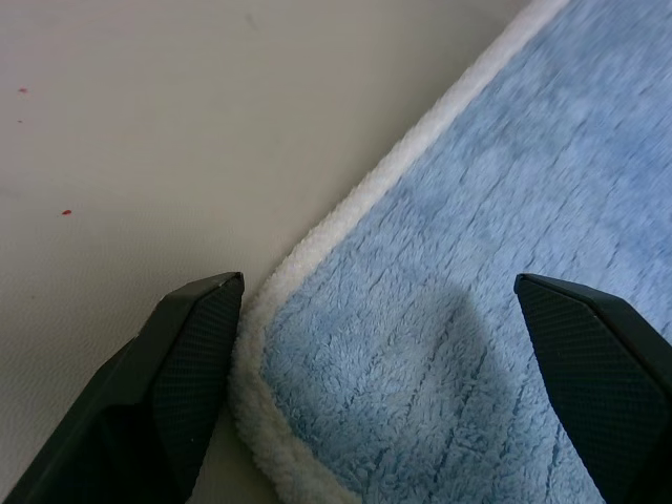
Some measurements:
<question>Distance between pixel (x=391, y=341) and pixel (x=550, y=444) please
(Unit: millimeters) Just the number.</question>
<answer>44</answer>
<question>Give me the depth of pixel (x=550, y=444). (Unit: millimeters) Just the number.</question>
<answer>96</answer>
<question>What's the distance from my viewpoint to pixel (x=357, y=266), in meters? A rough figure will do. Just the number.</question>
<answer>0.11</answer>
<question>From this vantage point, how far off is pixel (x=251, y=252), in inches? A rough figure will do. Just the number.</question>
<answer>4</answer>
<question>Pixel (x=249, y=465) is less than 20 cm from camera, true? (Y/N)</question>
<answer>Y</answer>
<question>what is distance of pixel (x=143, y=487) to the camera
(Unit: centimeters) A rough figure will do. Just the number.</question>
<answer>6</answer>
